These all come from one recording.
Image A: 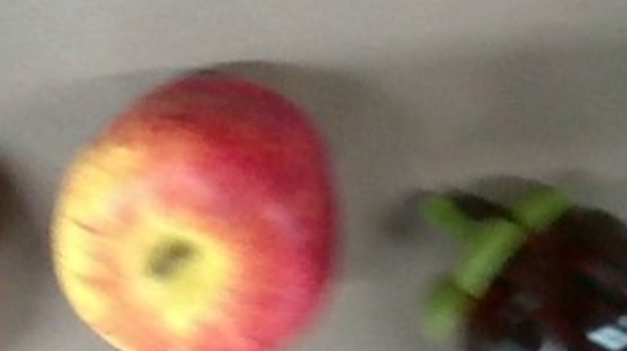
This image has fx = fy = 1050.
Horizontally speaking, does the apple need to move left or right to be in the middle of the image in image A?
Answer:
right
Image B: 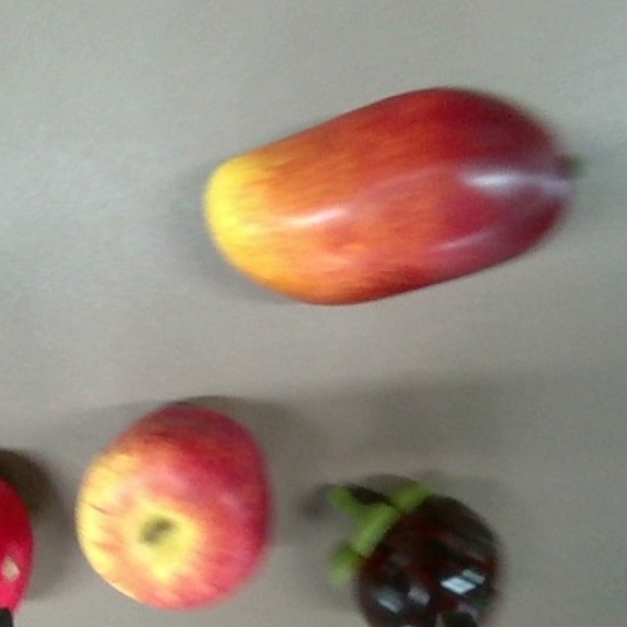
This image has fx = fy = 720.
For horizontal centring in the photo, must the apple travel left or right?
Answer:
right
